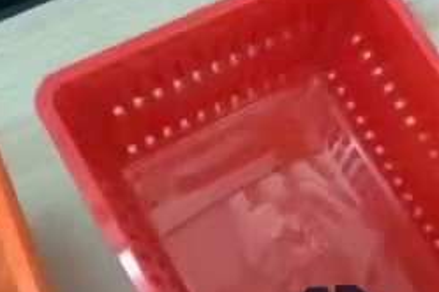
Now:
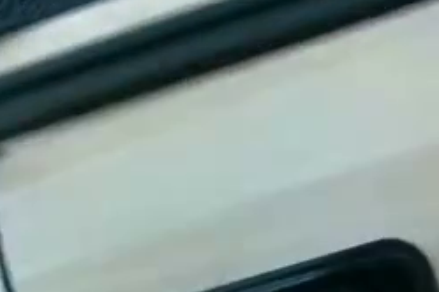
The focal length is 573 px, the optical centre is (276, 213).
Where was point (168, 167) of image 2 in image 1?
out of view
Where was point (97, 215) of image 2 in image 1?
out of view
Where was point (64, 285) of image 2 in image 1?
out of view
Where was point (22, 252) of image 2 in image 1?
out of view
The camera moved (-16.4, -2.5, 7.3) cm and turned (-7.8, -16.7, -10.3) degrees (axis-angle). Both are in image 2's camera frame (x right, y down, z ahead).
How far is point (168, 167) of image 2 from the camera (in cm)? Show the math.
Match in image 1: out of view, so can't triangulate
Estimated depth ~ 22.0 cm
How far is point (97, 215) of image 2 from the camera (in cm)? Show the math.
Match in image 1: out of view, so can't triangulate
Estimated depth ~ 22.5 cm
